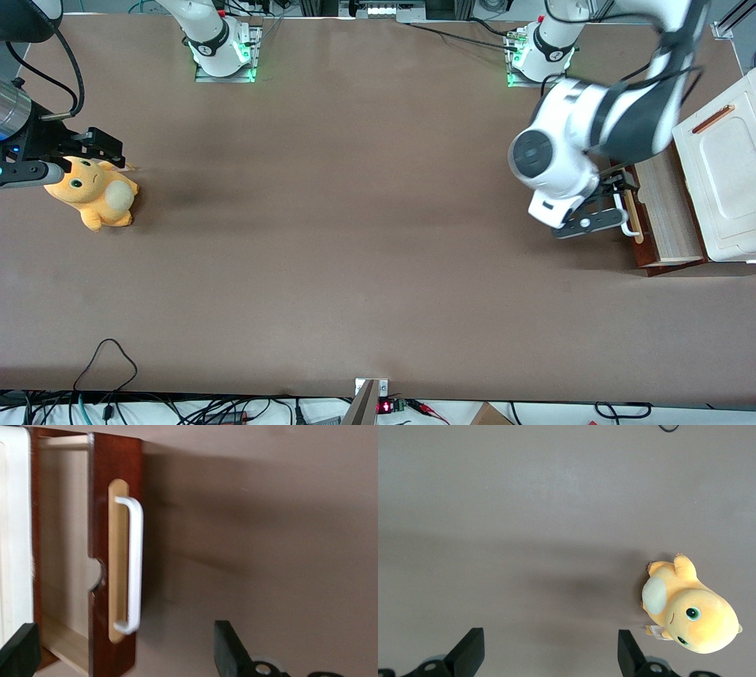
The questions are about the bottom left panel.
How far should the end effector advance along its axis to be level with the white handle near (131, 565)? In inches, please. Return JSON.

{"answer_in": 7.3}

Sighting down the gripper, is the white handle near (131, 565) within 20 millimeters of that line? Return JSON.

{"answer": false}

